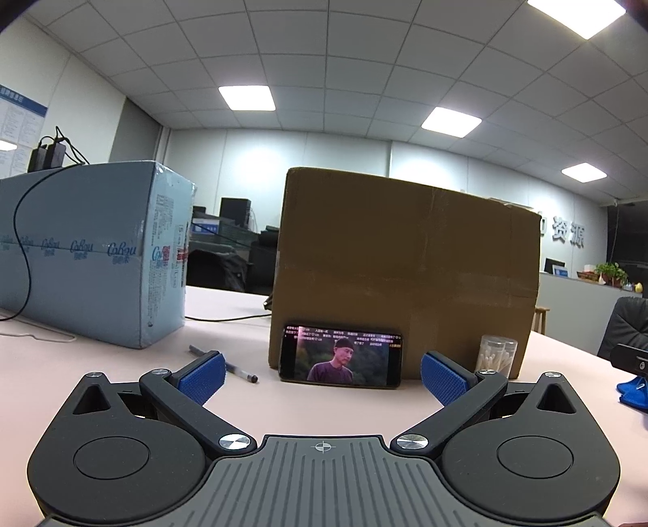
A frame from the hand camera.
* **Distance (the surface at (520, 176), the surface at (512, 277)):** 4.83 m
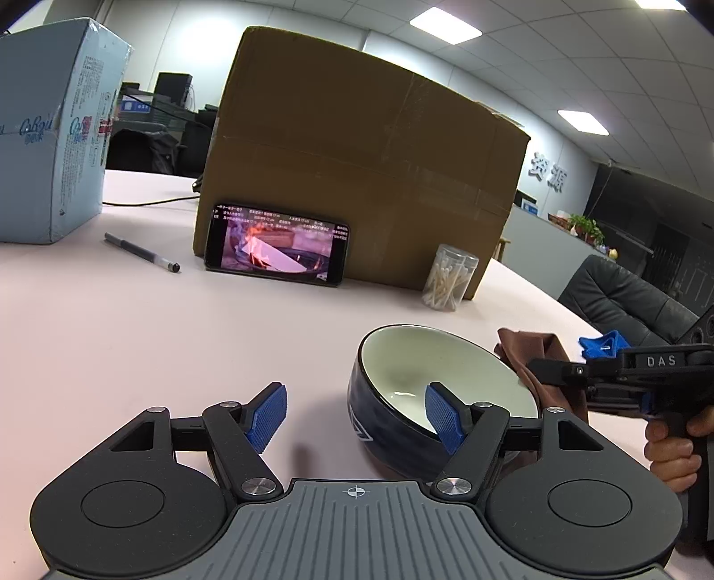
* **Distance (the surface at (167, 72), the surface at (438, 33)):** 3.01 m
